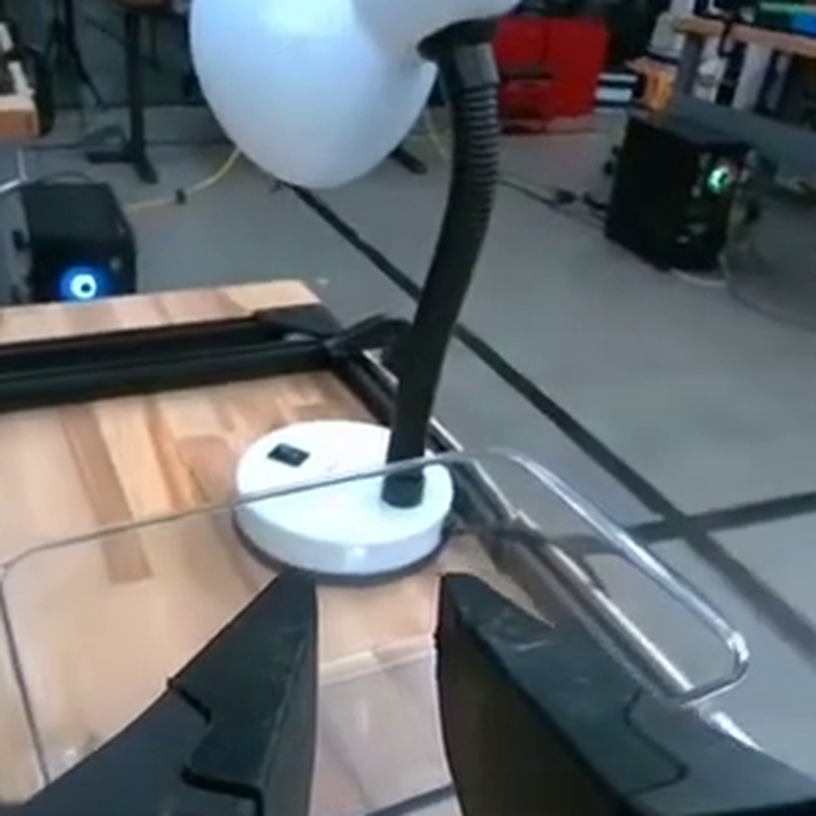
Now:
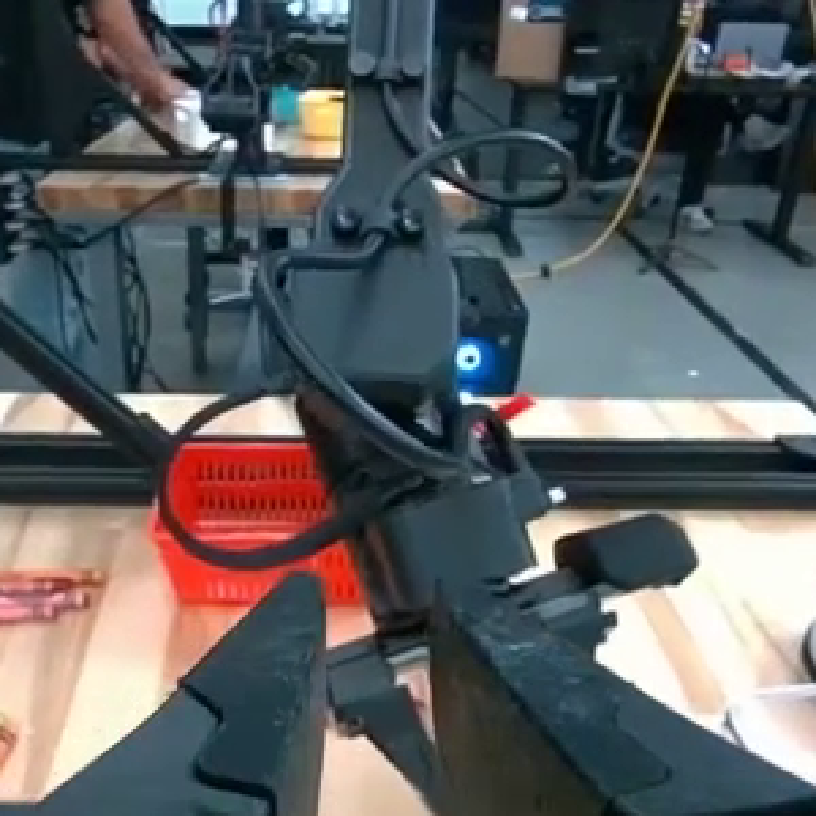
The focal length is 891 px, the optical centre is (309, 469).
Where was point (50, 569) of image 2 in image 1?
out of view
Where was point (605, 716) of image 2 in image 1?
on the gripper
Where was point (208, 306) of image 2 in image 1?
out of view
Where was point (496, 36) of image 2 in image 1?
out of view
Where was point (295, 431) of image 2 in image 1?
out of view
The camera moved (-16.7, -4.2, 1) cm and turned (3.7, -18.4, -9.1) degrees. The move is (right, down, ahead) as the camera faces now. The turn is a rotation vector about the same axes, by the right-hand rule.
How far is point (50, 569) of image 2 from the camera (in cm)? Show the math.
In image 1: out of view, so can't triangulate
Depth by eye ≈ 57.0 cm
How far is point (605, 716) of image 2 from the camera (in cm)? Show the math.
In image 1: it moves with the camera, so can't triangulate
Depth by eye ≈ 7.0 cm
